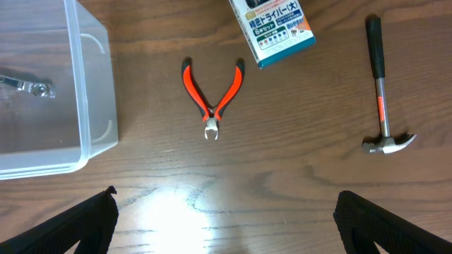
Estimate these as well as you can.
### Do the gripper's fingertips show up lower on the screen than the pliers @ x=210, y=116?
yes

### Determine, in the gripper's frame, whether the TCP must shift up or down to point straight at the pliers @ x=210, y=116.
down

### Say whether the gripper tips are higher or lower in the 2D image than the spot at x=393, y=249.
higher

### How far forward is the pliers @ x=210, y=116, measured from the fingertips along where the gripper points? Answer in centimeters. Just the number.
21.6

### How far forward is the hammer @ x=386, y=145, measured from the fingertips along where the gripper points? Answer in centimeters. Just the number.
19.5

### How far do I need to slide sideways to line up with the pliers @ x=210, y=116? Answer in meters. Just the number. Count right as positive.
-0.019

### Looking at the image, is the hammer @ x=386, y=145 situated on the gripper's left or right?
right

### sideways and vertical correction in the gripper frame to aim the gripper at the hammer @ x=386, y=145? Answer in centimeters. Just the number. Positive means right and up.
[21.6, -7.9]

